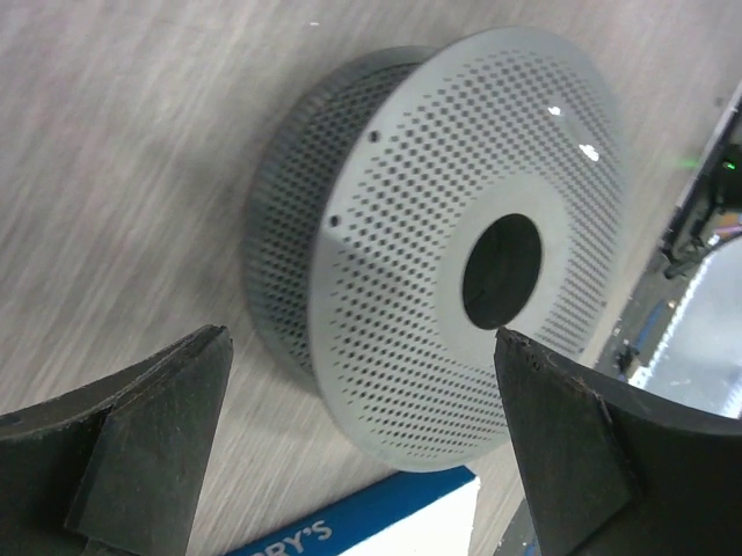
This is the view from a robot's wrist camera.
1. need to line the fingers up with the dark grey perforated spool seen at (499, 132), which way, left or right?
That's right.
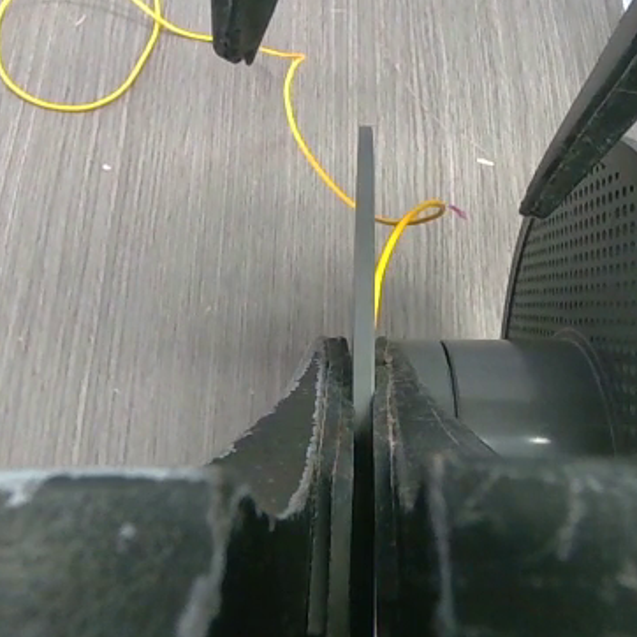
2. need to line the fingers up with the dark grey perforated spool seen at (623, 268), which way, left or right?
That's right.
